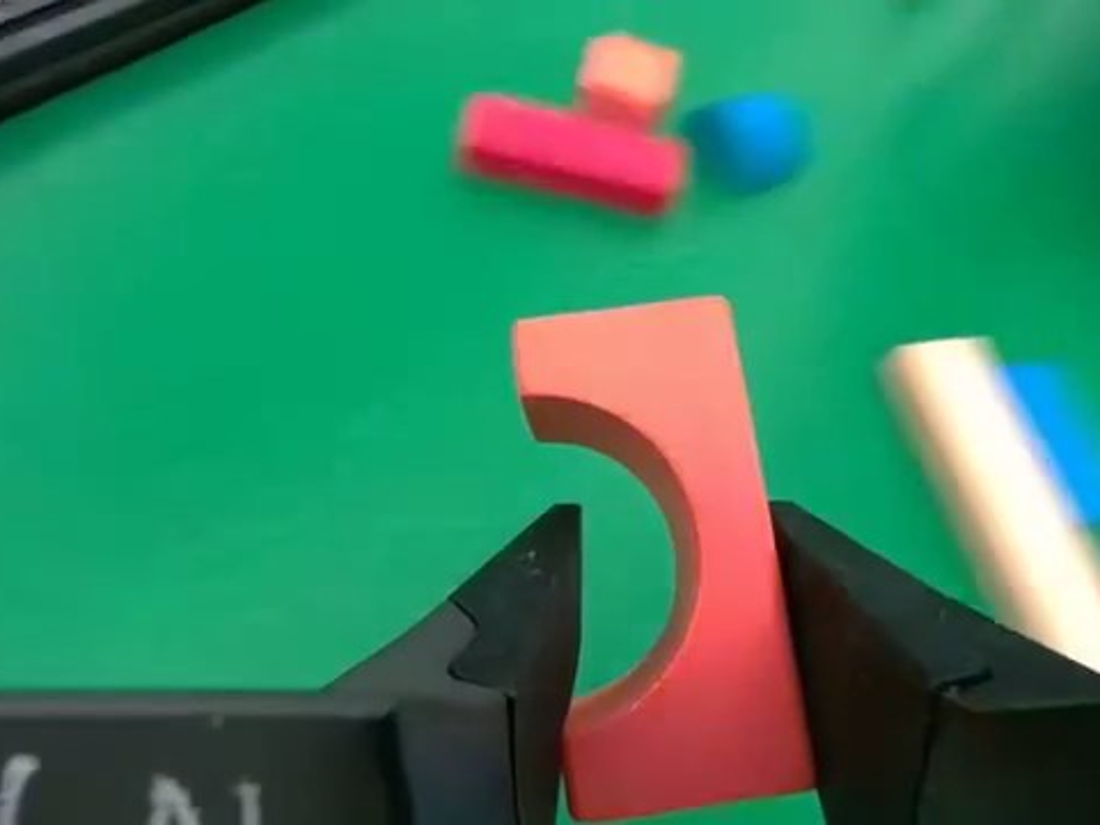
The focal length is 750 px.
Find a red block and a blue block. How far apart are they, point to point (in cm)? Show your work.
Red block: at (532, 145), depth ≈ 25.3 cm
Blue block: at (745, 129), depth ≈ 27.6 cm
Offset across the image ≈ 7.9 cm
Depth offset = 27.6 - 25.3 = 2.3 cm
Distance = sqrt(offset across the image^2 + depth offset^2) = sqrt(7.9^2 + 2.3^2) = 8.2 cm
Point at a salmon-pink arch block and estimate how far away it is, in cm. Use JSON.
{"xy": [686, 736], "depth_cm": 8.2}
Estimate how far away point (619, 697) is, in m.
0.088
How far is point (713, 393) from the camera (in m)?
0.094
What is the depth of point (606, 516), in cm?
21.3
